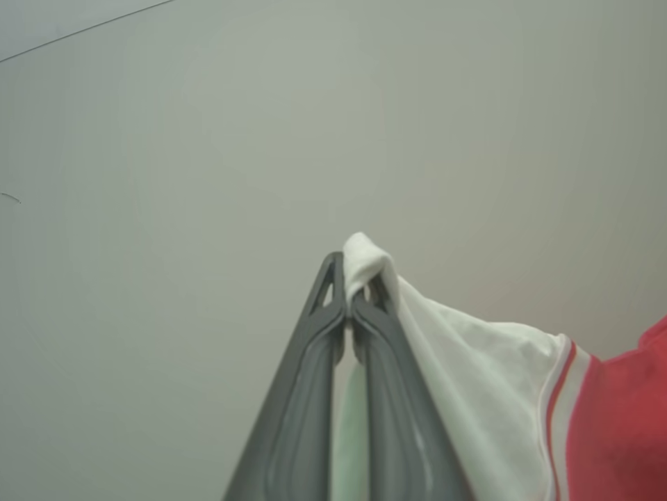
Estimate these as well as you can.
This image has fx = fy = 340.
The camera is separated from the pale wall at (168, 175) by 41cm.
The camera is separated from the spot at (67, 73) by 43cm.
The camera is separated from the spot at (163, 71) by 43cm.
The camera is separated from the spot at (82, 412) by 33cm.
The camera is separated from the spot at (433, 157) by 43cm.
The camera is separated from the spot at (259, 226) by 36cm.
